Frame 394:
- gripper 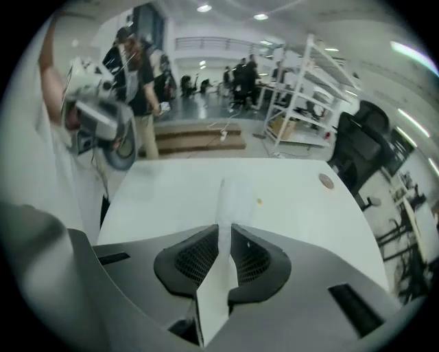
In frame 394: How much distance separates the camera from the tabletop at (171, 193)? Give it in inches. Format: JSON {"value_in": 6.9}
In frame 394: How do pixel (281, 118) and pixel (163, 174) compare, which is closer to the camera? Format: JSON {"value": "pixel (163, 174)"}
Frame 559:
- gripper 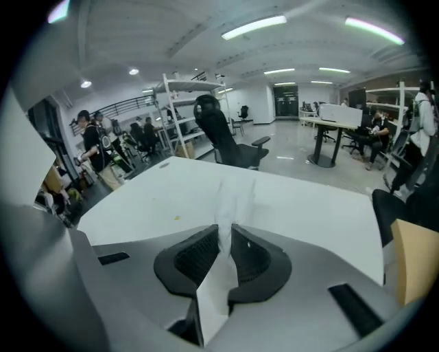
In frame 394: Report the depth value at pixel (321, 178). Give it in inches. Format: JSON {"value_in": 8.7}
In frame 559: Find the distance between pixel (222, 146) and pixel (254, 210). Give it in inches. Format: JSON {"value_in": 32.1}
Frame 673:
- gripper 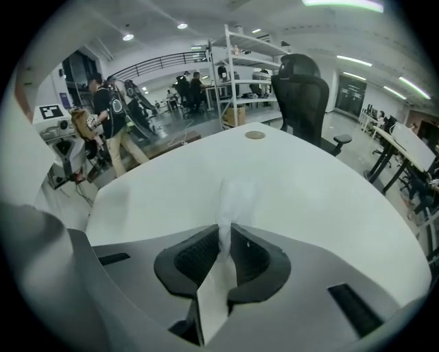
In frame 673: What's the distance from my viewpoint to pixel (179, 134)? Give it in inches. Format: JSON {"value_in": 79.3}
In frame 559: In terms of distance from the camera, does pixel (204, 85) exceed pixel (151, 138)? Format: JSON {"value": false}
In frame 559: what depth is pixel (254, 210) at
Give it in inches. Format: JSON {"value_in": 6.9}
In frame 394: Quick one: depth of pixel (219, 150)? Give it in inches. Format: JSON {"value_in": 65.6}
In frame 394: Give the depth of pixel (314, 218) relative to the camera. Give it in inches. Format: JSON {"value_in": 5.9}
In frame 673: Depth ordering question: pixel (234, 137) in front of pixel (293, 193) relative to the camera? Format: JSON {"value": false}
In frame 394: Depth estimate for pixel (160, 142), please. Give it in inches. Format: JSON {"value_in": 63.3}
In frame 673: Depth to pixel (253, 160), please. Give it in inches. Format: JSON {"value_in": 7.9}
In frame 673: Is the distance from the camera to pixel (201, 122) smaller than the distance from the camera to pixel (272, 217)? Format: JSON {"value": false}
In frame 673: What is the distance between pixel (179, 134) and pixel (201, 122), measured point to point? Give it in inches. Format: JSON {"value_in": 24.8}
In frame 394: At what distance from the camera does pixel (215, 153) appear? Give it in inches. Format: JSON {"value_in": 63.6}
